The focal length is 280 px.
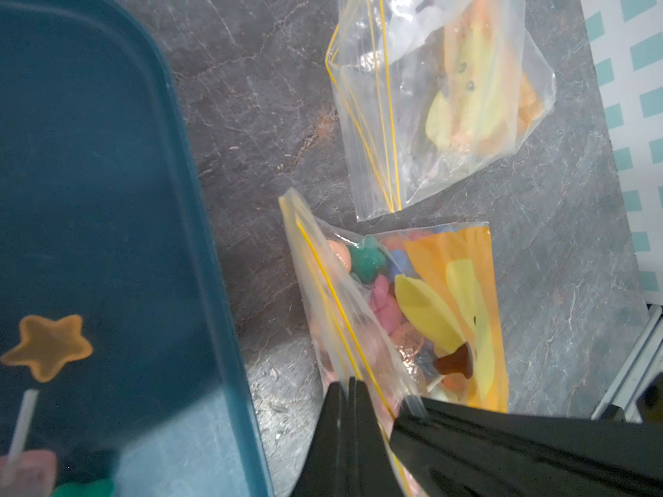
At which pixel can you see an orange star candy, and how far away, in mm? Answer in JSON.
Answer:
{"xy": [47, 343], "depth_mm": 103}

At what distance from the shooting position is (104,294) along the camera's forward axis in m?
0.114

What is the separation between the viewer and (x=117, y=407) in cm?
11.4

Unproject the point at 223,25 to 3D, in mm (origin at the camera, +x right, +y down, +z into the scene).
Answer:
(-55, -107, 142)

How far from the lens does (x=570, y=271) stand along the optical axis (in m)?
0.288

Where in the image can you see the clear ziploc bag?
(415, 300)

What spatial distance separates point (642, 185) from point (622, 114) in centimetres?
10.1

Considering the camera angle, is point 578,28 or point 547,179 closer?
point 547,179

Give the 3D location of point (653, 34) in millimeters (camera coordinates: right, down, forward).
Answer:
(409, -253, 324)

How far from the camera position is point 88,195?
0.370 ft

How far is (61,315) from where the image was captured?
10.8 centimetres

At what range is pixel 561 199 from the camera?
11.33 inches

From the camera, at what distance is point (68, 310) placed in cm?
10.9

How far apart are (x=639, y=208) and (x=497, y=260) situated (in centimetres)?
35.6

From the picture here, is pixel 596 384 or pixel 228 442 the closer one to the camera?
pixel 228 442

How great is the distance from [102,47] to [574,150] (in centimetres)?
42.6

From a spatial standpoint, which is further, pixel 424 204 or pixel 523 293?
pixel 523 293

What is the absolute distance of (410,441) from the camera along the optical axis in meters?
0.097

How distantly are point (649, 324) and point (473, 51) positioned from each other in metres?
0.473
